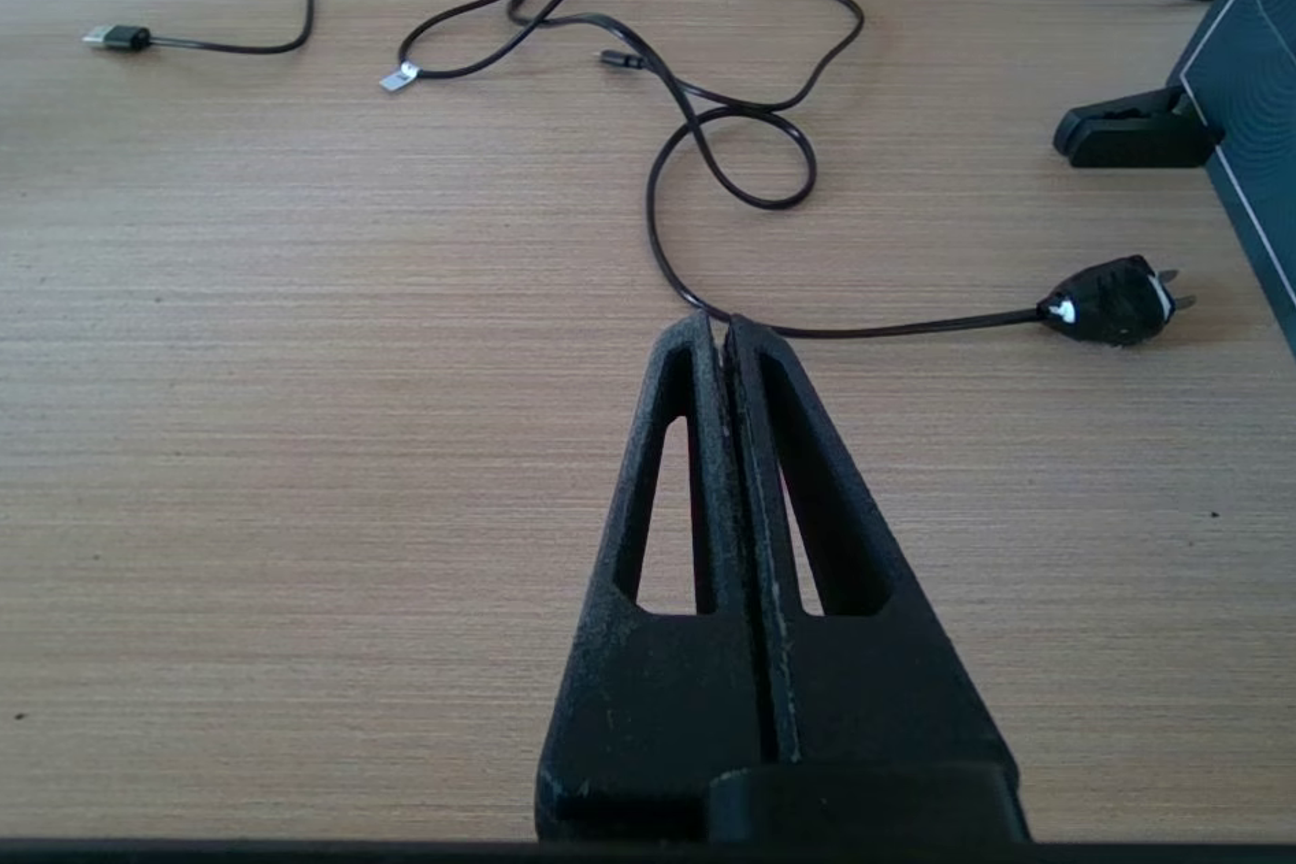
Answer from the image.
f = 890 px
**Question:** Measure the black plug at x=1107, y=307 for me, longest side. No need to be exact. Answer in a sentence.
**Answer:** It's 2 in long.

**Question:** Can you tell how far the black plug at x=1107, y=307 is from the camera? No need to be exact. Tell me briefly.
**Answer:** About 13 in from the camera.

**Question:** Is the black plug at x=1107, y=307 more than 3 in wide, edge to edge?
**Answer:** no

